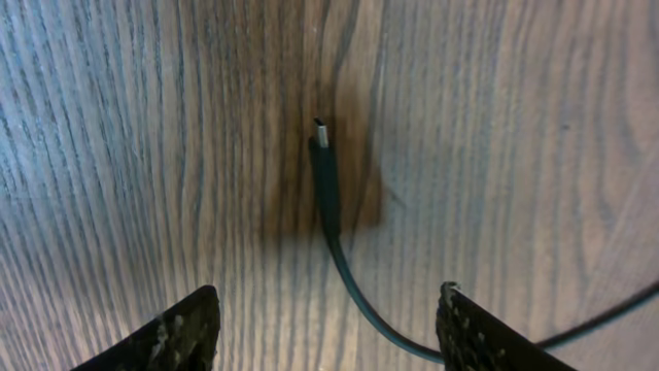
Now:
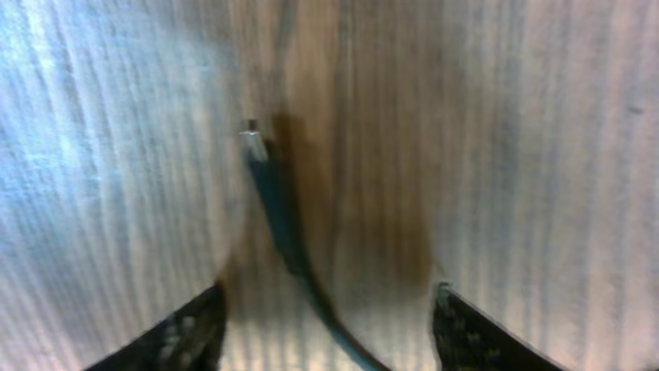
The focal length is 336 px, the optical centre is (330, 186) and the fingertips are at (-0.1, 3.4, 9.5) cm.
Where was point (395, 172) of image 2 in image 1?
[404, 160]
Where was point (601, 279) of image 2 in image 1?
[543, 251]
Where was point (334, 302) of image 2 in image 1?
[351, 264]
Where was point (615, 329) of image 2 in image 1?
[551, 291]
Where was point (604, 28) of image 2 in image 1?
[546, 70]
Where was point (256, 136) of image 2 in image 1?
[323, 129]
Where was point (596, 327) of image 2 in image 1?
[539, 289]
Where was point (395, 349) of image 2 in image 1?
[394, 307]
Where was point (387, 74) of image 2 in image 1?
[405, 91]
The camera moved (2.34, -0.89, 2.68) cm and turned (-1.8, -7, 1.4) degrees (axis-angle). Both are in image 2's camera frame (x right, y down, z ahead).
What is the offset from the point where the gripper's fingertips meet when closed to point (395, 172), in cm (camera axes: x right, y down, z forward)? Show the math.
Same point in image 1: (404, 160)
Lens distortion: small
With the camera's turn undone = (404, 160) rotated by (1.8, 7, -1.4) degrees = (448, 146)
Disparity in x = 448 - 395 = 53 px
Pixels from centre = 448 - 330 = 118 px
Depth = (focal length · move right - pixels from centre · move ahead) / disparity = (336 · 2.34 - 118 · 2.68) / 53 = (786.24 - 316.24) / 53 = 470 / 53 = 8.9 cm
Right of the camera = (x - centre x) · depth / focal length = (395 - 330) · 8.9 / 336 = 1.7 cm
Down from the camera = (y - centre y) · depth / focal length = (172 - 186) · 8.9 / 336 = -0.4 cm
Offset = (right, down, depth) - fingertips = (1.7, -0.4, 8.9) - (-0.1, 3.4, 9.5) = (1.8, -3.8, -0.6) cm
Between the fingers? no
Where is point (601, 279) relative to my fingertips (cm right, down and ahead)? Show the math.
Same point in image 1: (543, 251)
Lens distortion: small
With the camera's turn undone = (543, 251) rotated by (1.8, 7, -1.4) degrees = (606, 239)
Disparity in y = 239 - 279 = -40 px
Pixels from centre = 239 - 186 = 53 px
Depth = (focal length · move down - pixels from centre · move ahead) / disparity = (336 · (-0.89) - 53 · 2.68) / (-40) = (-299.04 - 142.04) / (-40) = -441.08 / (-40) = 11.0 cm
Right of the camera = (x - centre x) · depth / focal length = (601 - 330) · 11.0 / 336 = 8.9 cm
Down from the camera = (y - centre y) · depth / focal length = (279 - 186) · 11.0 / 336 = 3.0 cm
Offset = (right, down, depth) - fingertips = (8.9, 3.0, 11.0) - (-0.1, 3.4, 9.5) = (9.0, -0.4, 1.5) cm
Between the fingers? no
